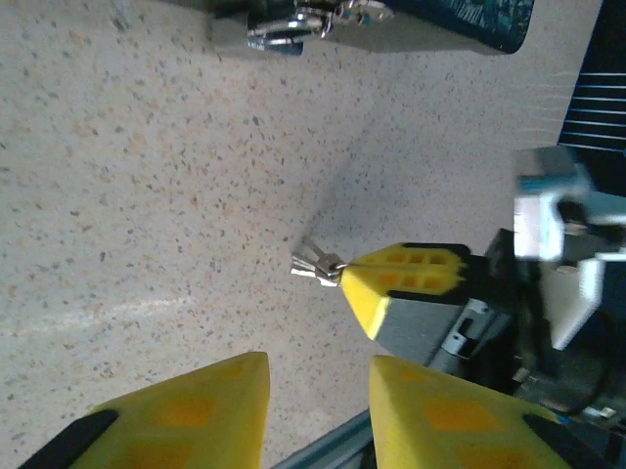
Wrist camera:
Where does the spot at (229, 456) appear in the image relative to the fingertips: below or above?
Below
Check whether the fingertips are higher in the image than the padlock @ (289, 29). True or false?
False
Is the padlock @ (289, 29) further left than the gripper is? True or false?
True
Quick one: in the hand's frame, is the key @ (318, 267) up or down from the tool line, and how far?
Down: 6.6 centimeters
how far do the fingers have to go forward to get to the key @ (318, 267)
About 15.5 centimeters
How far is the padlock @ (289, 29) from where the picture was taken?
About 14.1 centimeters
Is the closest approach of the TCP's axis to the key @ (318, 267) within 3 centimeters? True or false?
False
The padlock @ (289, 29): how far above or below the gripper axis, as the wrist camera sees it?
Up: 7.7 centimeters
